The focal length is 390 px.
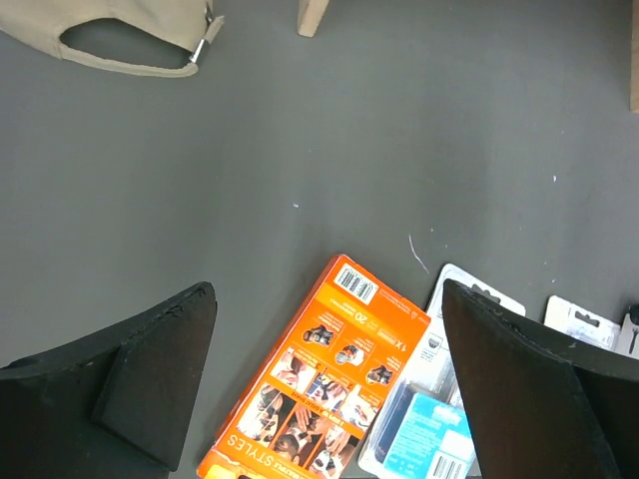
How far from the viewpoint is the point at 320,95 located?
0.342m

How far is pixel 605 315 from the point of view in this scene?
1.353ft

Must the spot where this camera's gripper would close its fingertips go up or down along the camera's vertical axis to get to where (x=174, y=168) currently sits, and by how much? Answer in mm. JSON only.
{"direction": "up", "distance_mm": 76}

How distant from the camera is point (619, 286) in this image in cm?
41.9

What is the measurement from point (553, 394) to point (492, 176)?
346mm

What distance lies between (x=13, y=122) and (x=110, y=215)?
0.305 feet

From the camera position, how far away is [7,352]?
27.5cm

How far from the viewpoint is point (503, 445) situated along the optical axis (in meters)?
0.096

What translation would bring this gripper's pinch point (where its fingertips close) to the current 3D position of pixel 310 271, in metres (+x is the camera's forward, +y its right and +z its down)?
(0.183, -0.013, 0.008)

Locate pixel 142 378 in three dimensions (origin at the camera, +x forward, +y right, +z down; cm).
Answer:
(9.2, -4.3, 3.3)

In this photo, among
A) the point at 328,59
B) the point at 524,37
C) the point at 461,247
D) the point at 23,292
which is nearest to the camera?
the point at 23,292

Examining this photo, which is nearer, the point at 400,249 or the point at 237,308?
the point at 237,308

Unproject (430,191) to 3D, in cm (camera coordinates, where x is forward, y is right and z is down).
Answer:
(36.6, 10.0, -4.6)

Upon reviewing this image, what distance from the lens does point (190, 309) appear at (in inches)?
4.81

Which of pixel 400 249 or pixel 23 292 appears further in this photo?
pixel 400 249

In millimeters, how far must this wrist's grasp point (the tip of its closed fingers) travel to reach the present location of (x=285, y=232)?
185

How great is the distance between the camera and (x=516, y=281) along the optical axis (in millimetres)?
385

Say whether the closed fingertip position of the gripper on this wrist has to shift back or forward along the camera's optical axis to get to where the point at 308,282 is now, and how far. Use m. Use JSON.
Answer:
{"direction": "forward", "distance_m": 0.182}

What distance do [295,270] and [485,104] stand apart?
25.3 centimetres

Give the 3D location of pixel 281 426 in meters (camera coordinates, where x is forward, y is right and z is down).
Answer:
(0.295, -0.033, 0.142)

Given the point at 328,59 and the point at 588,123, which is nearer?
the point at 328,59

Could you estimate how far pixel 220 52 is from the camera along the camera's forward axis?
32.1cm

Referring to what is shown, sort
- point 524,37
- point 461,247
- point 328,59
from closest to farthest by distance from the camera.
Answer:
point 328,59 → point 461,247 → point 524,37

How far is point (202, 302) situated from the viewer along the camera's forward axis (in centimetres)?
13.4

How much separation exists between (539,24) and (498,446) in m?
0.457

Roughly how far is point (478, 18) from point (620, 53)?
0.185m
